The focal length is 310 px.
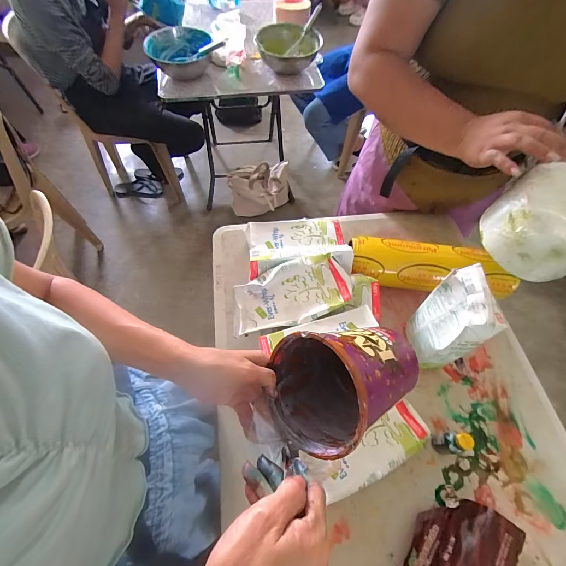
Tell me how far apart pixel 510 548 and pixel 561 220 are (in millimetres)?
430

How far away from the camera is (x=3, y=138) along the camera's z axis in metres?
1.003

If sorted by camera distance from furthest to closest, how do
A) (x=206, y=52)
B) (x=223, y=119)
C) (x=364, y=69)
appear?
(x=223, y=119)
(x=206, y=52)
(x=364, y=69)

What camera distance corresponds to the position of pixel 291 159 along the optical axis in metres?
1.890

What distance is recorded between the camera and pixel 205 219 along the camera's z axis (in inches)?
63.14

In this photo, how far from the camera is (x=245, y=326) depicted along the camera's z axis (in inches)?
21.02

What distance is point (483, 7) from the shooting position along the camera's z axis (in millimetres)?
489

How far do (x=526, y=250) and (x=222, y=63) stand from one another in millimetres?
1112

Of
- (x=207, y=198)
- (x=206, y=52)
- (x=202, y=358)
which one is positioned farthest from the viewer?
(x=207, y=198)

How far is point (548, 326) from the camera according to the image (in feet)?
4.603

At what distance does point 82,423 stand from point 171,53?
121.8 cm

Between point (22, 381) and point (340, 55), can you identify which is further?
point (340, 55)

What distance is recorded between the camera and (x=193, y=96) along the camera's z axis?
107.5 cm

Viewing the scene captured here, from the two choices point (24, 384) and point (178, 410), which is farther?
point (178, 410)

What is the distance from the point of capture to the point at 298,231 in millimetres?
674

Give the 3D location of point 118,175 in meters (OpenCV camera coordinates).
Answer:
(-0.882, -0.578, 1.671)

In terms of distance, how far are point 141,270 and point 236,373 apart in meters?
1.376

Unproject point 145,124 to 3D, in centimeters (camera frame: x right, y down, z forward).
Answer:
(-60.2, -69.5, 136.8)

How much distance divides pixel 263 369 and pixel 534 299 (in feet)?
4.957

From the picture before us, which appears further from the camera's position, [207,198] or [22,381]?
[207,198]

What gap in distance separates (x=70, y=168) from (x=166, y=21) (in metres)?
1.033

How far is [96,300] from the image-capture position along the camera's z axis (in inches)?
14.16

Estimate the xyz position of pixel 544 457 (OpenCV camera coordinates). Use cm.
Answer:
(42.9, 28.6, 51.2)
